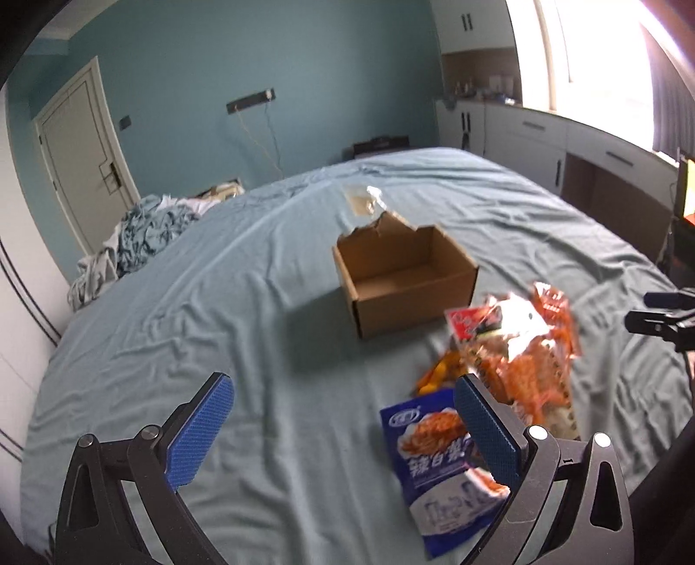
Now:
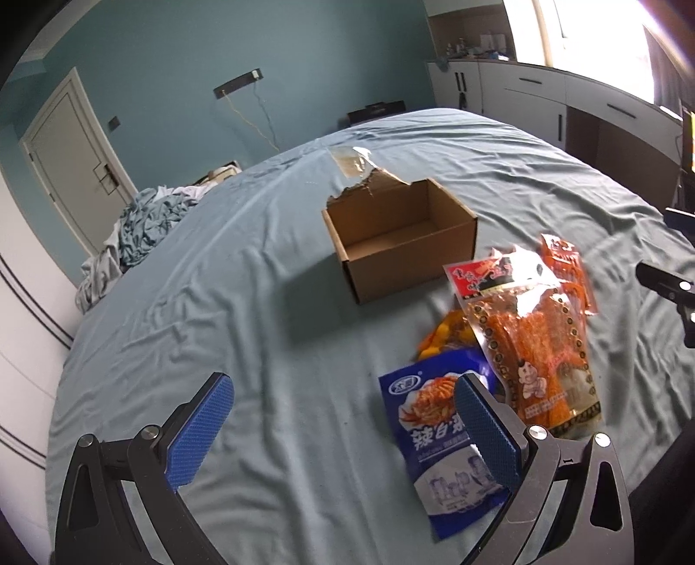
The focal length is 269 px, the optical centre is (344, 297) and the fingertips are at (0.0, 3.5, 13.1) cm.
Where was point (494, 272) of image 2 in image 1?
[489, 319]
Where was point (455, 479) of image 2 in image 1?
[448, 503]
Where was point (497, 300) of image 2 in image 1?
[491, 344]
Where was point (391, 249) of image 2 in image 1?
[398, 292]
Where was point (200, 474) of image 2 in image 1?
[196, 490]
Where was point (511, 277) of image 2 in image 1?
[505, 324]
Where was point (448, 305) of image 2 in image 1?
[445, 347]
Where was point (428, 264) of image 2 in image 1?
[429, 307]
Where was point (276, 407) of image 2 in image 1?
[278, 431]
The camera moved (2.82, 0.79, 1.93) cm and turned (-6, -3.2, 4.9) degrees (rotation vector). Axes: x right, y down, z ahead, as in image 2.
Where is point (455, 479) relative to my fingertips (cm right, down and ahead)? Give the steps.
Match in image 1: (448, 503)
Lens distortion: too large to triangulate
Depth by eye ≈ 17.0 cm
Right of the camera ≈ 9.2 cm
Down from the camera ≈ 15.1 cm
Offset = (right, down, depth) - fingertips = (9.2, 15.1, 17.0) - (0.0, 3.5, 13.1) = (9.2, 11.6, 3.9) cm
Is that point where the fingertips would close? no
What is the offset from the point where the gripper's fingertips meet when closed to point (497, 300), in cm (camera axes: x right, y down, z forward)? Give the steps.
Match in image 1: (491, 344)
Lens distortion: too large to triangulate
Depth by eye ≈ 25.0 cm
Right of the camera ≈ 16.0 cm
Down from the camera ≈ 0.3 cm
Offset = (right, down, depth) - fingertips = (16.0, 0.3, 25.0) - (0.0, 3.5, 13.1) = (16.0, -3.2, 11.9) cm
Is that point where the fingertips would close? no
